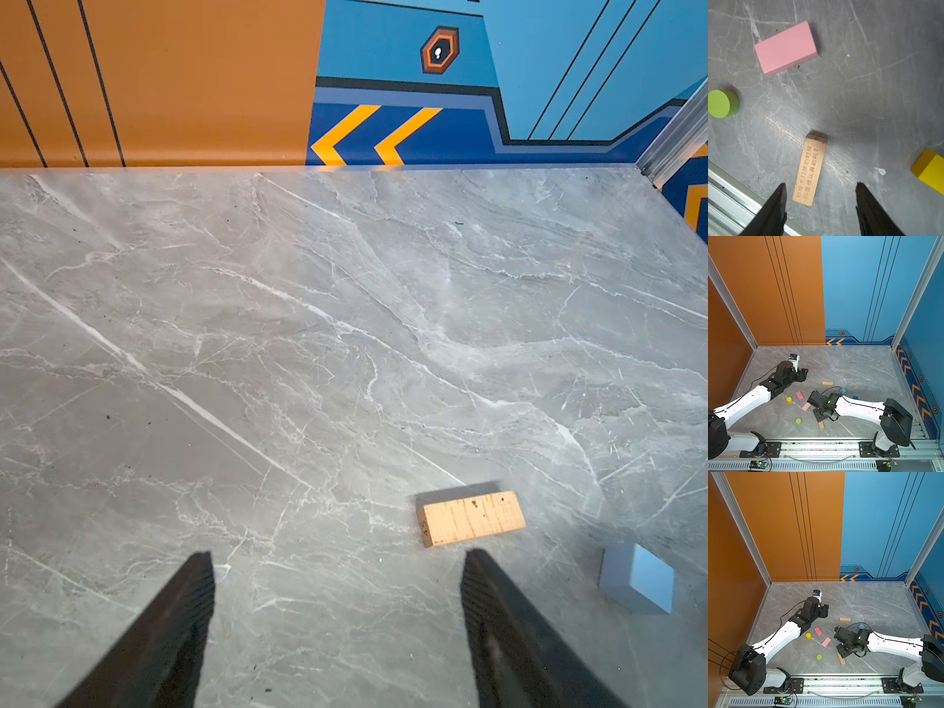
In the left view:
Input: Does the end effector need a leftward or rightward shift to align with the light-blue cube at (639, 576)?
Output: Right
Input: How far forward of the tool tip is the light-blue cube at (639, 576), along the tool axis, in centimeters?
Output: Roughly 11.1 cm
